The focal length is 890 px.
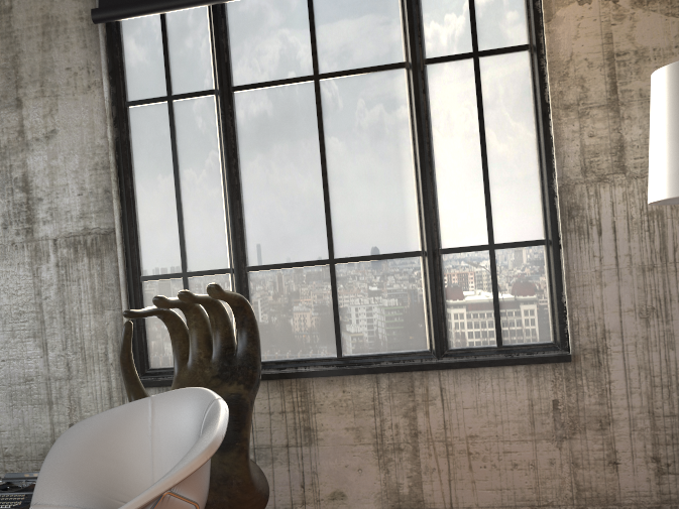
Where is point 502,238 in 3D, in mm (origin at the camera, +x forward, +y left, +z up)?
(4811, -877, 85)

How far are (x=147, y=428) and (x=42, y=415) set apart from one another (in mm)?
1683

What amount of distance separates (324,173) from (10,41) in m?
2.08

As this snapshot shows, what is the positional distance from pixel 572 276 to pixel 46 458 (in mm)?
2706

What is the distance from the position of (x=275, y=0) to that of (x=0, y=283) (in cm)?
235

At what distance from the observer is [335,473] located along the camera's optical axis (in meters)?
4.89

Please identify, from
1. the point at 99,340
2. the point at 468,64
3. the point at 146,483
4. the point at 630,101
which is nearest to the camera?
the point at 146,483

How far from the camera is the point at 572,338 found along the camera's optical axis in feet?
15.1

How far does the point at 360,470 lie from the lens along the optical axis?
4.86m

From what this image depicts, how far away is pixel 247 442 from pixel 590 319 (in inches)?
73.2

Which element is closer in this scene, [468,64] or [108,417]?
[108,417]

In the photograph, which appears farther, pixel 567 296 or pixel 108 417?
pixel 567 296

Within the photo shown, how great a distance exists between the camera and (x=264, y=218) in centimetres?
513

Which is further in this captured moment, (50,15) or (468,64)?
(50,15)

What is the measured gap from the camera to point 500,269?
4.81 metres

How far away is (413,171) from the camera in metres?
4.93

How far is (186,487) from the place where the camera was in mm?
3429

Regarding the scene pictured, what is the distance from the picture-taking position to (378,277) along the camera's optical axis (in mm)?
4966

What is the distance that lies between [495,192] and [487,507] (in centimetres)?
168

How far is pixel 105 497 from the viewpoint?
3776 millimetres

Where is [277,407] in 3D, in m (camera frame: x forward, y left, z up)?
(4.98, 0.35, -0.86)

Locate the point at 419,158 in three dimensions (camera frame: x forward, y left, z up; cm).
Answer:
(489, -43, 52)

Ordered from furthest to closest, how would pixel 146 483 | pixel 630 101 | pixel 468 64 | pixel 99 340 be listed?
pixel 99 340, pixel 468 64, pixel 630 101, pixel 146 483
